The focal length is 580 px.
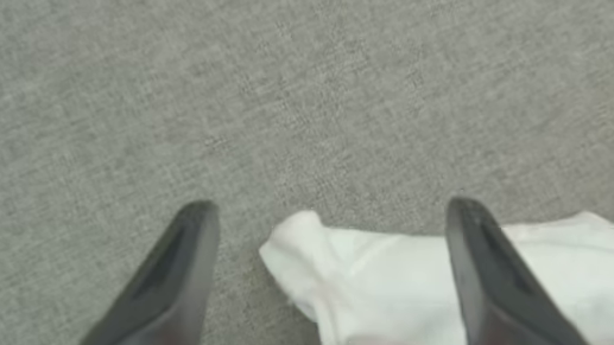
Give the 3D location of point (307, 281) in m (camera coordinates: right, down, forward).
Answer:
(0.000, 0.026, 0.139)

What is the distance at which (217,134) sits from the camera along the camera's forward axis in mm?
163

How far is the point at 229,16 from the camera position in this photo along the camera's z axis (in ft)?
0.569

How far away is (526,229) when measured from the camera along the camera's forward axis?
14.7 centimetres

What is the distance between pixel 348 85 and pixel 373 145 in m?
0.019

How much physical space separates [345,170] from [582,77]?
7.5 centimetres

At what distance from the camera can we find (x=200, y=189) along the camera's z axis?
15.9 centimetres

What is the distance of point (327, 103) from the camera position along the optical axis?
0.165m

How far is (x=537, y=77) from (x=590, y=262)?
0.060 metres

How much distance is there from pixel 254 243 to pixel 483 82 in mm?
80

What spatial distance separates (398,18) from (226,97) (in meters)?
0.056

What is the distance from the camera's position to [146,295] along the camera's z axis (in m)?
0.081

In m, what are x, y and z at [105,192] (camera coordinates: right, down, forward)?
(-0.055, 0.005, 0.159)

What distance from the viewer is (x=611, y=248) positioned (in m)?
0.138

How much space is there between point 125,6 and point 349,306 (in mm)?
112

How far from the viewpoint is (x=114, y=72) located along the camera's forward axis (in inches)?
6.63

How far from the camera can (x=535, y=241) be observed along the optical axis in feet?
0.463

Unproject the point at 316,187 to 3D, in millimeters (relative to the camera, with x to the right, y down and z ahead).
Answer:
(3, 4, 159)
